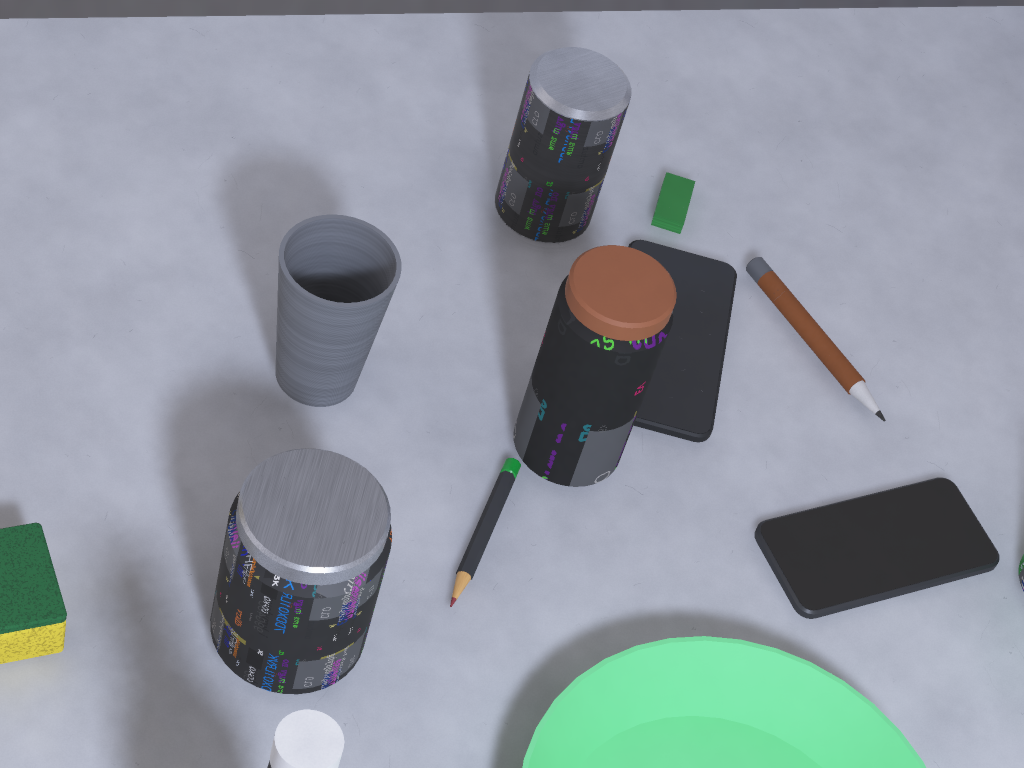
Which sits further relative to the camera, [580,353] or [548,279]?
[548,279]

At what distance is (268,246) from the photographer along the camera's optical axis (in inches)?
57.91

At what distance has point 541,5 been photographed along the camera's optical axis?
179.1 centimetres

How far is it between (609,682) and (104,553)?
0.29 meters

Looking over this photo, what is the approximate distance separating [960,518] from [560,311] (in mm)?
309

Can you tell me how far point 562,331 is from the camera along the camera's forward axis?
4.282ft

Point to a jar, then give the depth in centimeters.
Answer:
(594, 365), 130.4 centimeters

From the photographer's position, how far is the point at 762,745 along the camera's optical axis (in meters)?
1.30

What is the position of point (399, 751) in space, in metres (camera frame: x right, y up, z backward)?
(-0.061, -0.201, -1.256)

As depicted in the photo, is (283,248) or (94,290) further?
(94,290)

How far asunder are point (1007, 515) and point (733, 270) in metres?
0.24

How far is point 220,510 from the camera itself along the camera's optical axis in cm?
133.4

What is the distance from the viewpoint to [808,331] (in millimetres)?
1502

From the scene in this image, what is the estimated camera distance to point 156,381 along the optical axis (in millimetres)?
1384

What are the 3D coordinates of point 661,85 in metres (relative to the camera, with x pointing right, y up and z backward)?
(0.107, 0.213, -1.644)

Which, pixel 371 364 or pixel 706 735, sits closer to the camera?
pixel 706 735

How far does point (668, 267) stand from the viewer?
1.52m

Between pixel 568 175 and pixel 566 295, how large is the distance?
188 mm

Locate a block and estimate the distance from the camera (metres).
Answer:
(673, 203), 1.554 metres
